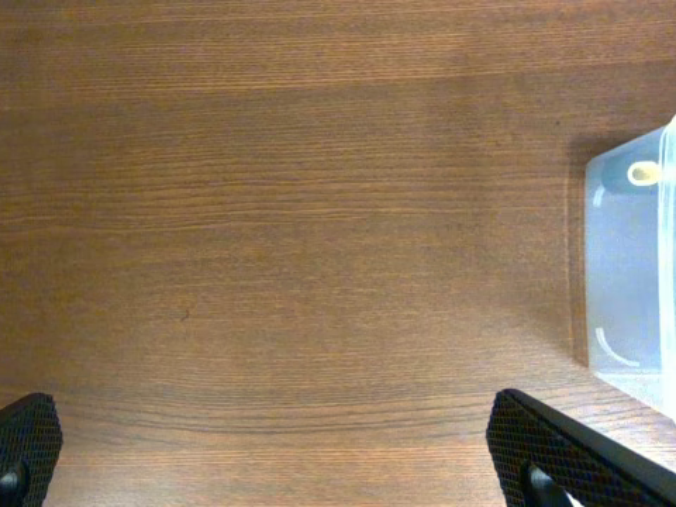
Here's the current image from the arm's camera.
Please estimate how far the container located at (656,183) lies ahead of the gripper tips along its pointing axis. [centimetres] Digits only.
17.5
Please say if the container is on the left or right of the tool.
right
